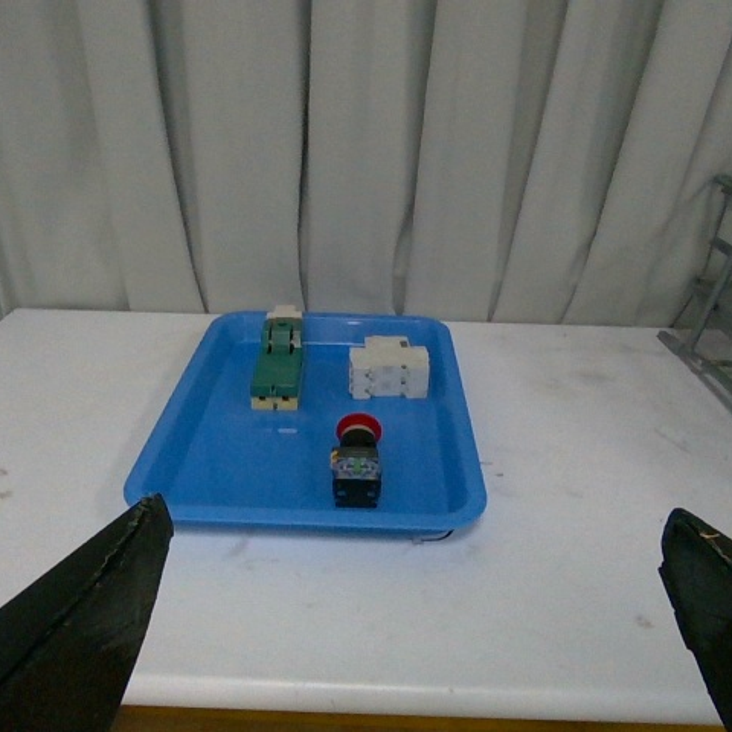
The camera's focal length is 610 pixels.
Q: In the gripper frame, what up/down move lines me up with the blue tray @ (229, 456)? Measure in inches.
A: The gripper's vertical error to the blue tray @ (229, 456), expressed in its own frame, is 9.9 inches down.
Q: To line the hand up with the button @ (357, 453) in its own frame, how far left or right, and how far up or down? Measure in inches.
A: To line the gripper up with the button @ (357, 453) in its own frame, it should move 0.1 inches left and 8.6 inches down.
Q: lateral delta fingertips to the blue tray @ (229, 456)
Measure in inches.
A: 4.4 inches left to line up with the blue tray @ (229, 456).
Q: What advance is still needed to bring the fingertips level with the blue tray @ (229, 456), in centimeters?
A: 33.8 centimeters from the fingertips.
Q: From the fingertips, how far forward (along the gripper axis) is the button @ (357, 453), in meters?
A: Estimated 0.299 meters.
